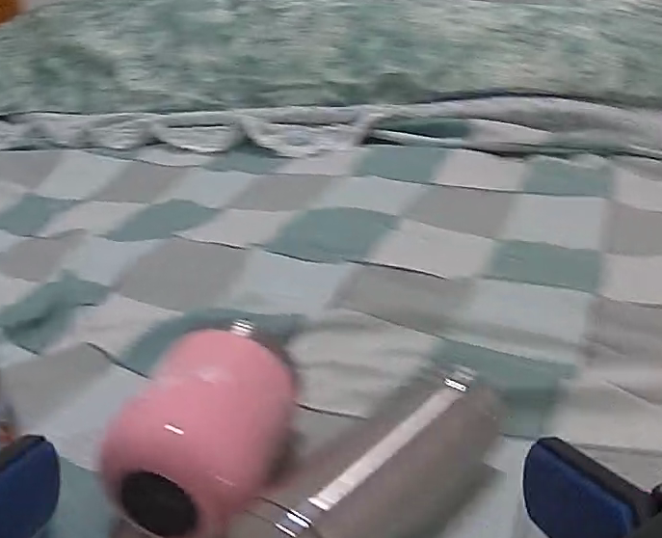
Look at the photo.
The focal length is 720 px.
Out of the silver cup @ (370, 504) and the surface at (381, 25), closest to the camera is the silver cup @ (370, 504).
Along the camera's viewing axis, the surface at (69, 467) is 39.0 centimeters out.
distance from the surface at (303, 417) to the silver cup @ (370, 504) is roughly 12.1 centimeters
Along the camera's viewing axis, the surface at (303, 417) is 42.6 centimeters out.
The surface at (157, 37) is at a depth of 117.5 centimeters.
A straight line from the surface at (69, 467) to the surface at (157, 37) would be 95.2 centimeters long.
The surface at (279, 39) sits 109.1 centimeters from the camera.
